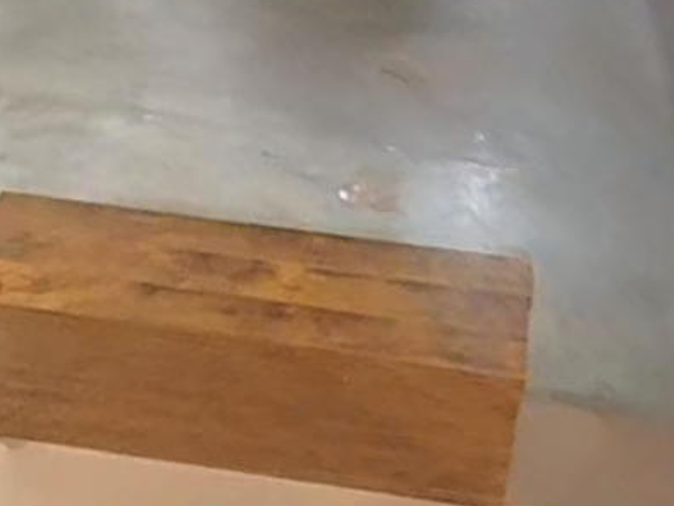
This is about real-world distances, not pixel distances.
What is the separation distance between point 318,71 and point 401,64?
0.884ft

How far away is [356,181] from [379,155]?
0.313 feet

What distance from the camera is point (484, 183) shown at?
7.015 ft

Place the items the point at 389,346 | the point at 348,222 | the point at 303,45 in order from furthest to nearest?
the point at 303,45, the point at 348,222, the point at 389,346

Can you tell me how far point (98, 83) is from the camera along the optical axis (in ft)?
8.06

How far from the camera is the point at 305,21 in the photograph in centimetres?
262.3

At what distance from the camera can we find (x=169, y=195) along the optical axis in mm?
2203

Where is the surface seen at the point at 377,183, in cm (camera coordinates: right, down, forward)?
(8.8, -15.1, 217.9)

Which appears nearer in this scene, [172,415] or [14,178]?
[172,415]

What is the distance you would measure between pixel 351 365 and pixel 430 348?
0.10 meters

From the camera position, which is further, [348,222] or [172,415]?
[348,222]

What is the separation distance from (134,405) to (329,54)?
143.8cm

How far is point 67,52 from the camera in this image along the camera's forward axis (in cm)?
257.4

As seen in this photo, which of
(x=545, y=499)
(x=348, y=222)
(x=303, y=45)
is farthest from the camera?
(x=303, y=45)

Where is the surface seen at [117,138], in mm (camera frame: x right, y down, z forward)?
(-495, -258, 2262)

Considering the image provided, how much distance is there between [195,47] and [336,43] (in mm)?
370

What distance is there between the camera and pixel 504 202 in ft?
6.84

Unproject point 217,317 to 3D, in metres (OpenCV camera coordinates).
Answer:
(-0.153, 0.082, 1.269)

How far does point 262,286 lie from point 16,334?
0.34 meters

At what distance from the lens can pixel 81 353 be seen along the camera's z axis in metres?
1.32

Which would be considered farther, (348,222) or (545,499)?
(348,222)

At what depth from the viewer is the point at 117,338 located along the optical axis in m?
1.29

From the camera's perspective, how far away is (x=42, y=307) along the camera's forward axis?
1288 millimetres
